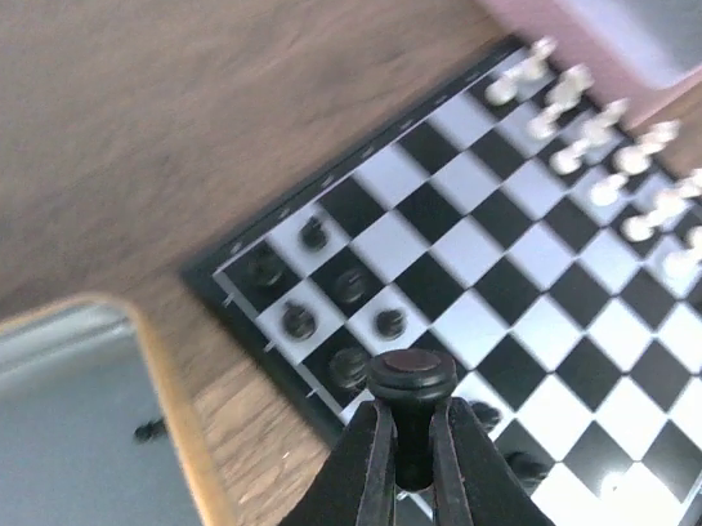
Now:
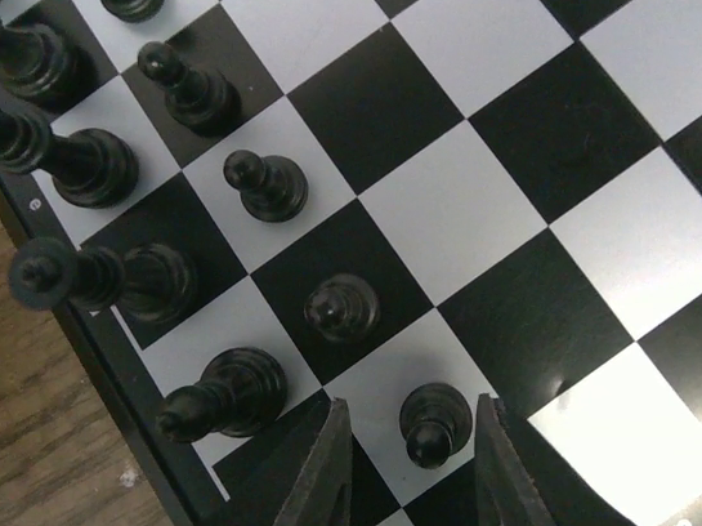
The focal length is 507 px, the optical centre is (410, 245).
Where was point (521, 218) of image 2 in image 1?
[583, 415]
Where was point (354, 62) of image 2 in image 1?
[499, 351]
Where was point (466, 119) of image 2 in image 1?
[551, 373]
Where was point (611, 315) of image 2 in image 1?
[626, 451]
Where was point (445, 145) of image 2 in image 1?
[545, 386]
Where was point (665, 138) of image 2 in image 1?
[626, 371]
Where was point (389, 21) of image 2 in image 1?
[509, 330]
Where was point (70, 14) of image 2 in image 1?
[353, 338]
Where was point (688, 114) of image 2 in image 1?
[631, 360]
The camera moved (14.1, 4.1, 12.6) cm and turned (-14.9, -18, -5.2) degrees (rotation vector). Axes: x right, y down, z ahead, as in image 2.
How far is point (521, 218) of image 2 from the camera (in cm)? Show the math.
Same point in image 1: (583, 415)
Lens distortion: small
With the camera's turn undone = (583, 415) rotated by (14.9, 18, 5.2) degrees = (759, 317)
Disparity in x = 759 - 521 = 238 px
Pixels from centre = 759 - 410 = 349 px
Depth = (focal length * move right - pixels from centre * move ahead) / disparity = (507 * 14.1 - 349 * 12.6) / 238 = (7148.7 - 4397.4) / 238 = 2751.3 / 238 = 11.6 cm
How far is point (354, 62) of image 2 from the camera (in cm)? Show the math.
Same point in image 1: (499, 351)
Lens distortion: small
With the camera's turn undone = (499, 351) rotated by (14.9, 18, 5.2) degrees = (670, 237)
Disparity in x = 670 - 354 = 316 px
Pixels from centre = 670 - 410 = 260 px
Depth = (focal length * move right - pixels from centre * move ahead) / disparity = (507 * 14.1 - 260 * 12.6) / 316 = (7148.7 - 3276) / 316 = 3872.7 / 316 = 12.3 cm
